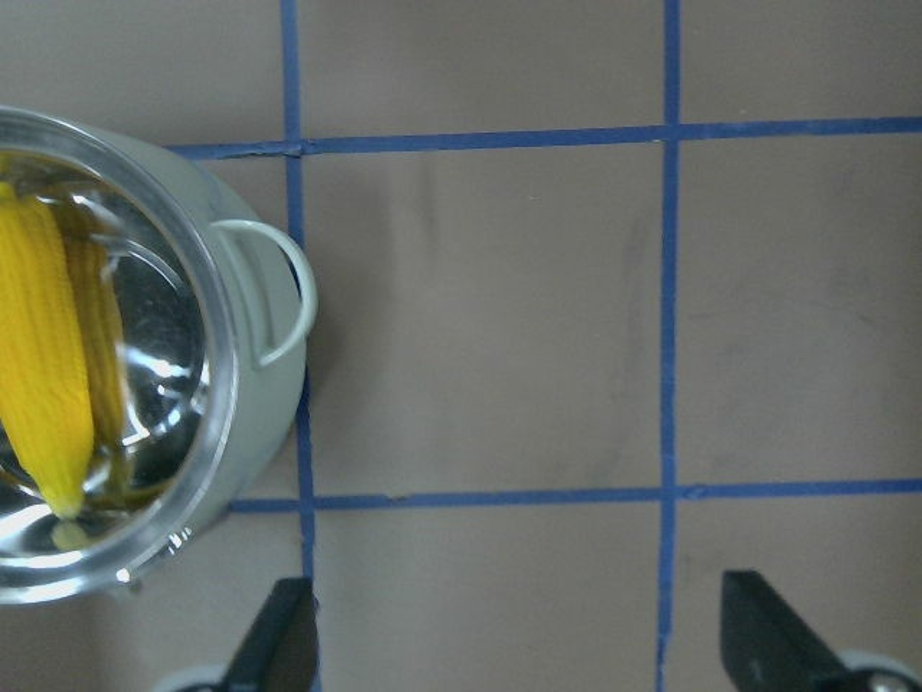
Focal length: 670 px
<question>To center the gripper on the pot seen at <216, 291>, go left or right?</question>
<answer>left</answer>
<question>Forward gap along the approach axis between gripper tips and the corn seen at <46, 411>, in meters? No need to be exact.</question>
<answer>0.20</answer>
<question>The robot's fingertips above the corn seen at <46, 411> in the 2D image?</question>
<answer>no</answer>
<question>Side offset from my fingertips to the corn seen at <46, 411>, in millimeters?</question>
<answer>239 to the left</answer>
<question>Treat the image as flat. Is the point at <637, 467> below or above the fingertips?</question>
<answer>above</answer>
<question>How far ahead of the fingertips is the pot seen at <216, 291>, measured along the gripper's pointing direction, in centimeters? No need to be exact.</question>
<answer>15</answer>
